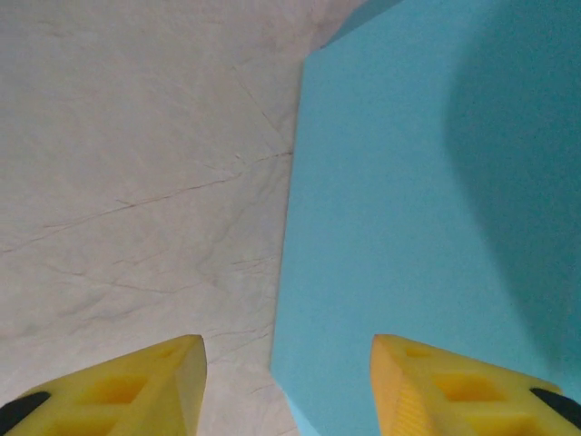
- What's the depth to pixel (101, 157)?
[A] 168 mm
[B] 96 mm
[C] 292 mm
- A
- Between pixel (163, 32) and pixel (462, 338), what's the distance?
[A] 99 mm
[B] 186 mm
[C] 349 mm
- B
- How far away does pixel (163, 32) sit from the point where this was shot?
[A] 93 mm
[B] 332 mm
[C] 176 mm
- C
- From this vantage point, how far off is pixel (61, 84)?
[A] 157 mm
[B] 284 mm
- A
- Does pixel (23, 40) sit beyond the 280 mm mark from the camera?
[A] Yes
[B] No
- B
